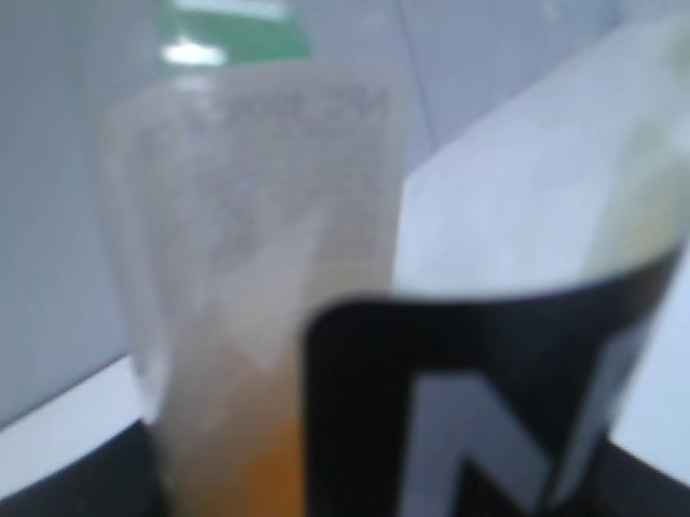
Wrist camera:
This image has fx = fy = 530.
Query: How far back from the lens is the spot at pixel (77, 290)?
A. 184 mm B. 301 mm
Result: B. 301 mm
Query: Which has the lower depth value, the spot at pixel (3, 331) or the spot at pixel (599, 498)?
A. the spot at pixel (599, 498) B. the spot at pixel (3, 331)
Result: A. the spot at pixel (599, 498)
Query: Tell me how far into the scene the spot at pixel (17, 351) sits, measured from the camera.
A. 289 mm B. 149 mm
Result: A. 289 mm
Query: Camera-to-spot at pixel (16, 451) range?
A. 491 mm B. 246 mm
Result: B. 246 mm
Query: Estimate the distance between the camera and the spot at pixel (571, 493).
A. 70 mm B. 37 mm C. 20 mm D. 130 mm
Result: A. 70 mm
